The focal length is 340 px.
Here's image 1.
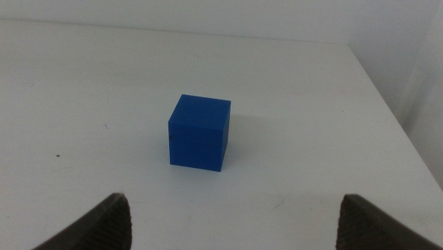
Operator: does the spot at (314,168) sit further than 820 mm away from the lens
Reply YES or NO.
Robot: NO
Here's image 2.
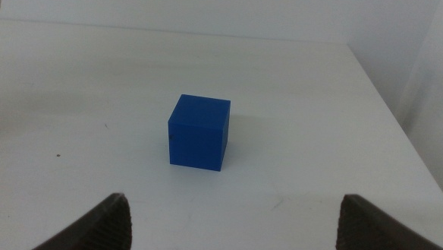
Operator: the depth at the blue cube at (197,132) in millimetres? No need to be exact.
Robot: roughly 300 mm
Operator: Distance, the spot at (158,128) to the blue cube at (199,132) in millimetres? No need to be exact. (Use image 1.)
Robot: roughly 91 mm
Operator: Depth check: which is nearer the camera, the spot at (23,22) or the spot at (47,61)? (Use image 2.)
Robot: the spot at (47,61)
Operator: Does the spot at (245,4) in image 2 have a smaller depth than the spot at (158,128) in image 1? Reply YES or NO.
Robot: NO
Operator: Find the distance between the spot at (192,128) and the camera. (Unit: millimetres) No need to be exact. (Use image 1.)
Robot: roughly 298 mm
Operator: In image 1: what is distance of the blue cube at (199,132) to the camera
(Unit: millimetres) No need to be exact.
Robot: roughly 299 mm
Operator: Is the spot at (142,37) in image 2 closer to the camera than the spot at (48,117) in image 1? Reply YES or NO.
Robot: NO
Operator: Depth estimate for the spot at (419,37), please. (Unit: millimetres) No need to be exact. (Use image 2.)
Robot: roughly 605 mm
